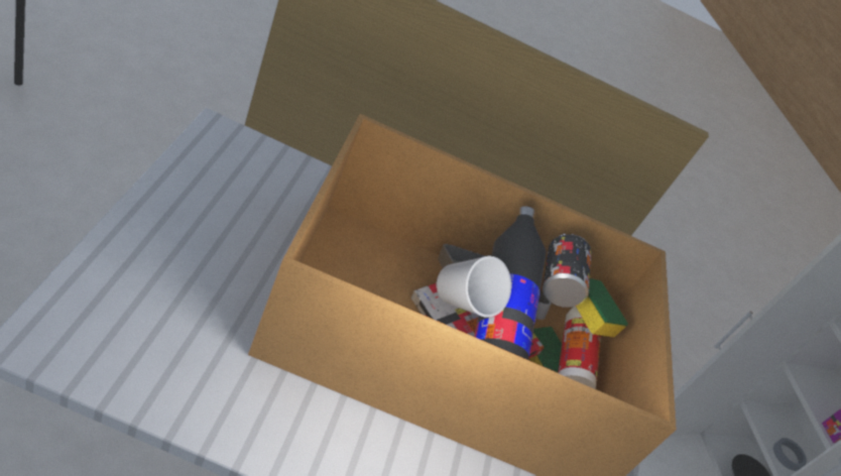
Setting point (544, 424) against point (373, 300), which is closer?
point (373, 300)

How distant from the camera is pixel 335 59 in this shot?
72.29 inches

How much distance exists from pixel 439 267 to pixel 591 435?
46.5 centimetres

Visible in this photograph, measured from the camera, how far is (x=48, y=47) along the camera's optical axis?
9.092 ft

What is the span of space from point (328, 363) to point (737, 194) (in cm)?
326.0

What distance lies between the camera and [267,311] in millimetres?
1116

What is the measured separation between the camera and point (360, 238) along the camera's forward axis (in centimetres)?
145.4

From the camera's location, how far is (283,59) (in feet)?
6.141

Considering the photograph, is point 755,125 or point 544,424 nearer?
point 544,424

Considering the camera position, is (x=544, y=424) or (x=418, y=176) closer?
(x=544, y=424)

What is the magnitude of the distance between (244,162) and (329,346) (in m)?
0.511

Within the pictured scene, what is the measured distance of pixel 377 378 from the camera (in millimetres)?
1158

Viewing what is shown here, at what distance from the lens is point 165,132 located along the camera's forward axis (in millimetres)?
2685

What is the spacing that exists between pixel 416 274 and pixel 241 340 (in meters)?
0.371

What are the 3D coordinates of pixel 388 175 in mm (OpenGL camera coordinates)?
(-58, 114, -1407)

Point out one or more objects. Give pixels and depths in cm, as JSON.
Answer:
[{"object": "can", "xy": [567, 271], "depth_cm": 125.3}, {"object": "sponge", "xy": [601, 311], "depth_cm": 130.6}]

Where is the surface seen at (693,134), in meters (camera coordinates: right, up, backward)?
(0.613, 0.232, -1.739)

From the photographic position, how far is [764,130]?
457.4 centimetres
